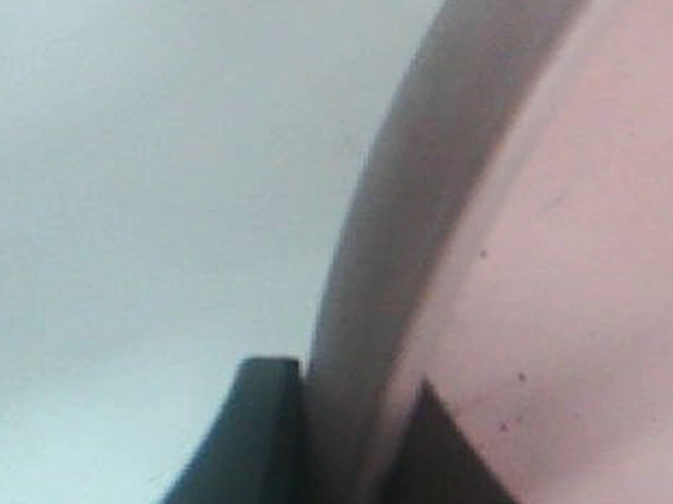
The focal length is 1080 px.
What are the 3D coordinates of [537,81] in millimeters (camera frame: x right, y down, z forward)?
(14, -12, 75)

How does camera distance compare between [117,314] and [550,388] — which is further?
[117,314]

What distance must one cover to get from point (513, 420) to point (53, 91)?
0.121 meters

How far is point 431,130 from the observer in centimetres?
8.7

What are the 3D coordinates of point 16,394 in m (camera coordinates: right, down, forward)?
(-0.069, 0.031, 0.238)

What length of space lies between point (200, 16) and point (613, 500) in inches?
4.92

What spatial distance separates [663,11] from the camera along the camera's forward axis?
0.351 feet

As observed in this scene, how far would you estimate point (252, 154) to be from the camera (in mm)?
237

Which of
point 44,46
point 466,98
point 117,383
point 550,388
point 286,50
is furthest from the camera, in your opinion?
point 117,383

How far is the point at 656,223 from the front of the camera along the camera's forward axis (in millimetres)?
122

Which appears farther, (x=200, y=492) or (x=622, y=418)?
(x=622, y=418)

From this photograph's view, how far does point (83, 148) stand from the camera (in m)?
0.215

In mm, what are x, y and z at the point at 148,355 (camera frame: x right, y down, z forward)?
(-43, 24, 251)

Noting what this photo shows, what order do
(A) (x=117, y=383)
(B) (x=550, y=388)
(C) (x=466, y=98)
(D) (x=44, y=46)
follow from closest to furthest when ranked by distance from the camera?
(C) (x=466, y=98) → (B) (x=550, y=388) → (D) (x=44, y=46) → (A) (x=117, y=383)

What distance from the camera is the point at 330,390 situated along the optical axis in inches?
3.81

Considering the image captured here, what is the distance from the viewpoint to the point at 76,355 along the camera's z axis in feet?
0.789

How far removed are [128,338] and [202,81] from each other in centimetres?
6.3

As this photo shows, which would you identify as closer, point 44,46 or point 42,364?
point 44,46

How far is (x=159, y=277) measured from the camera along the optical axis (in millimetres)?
241

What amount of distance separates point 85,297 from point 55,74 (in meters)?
0.053

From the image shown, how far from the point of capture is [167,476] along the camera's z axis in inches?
10.76
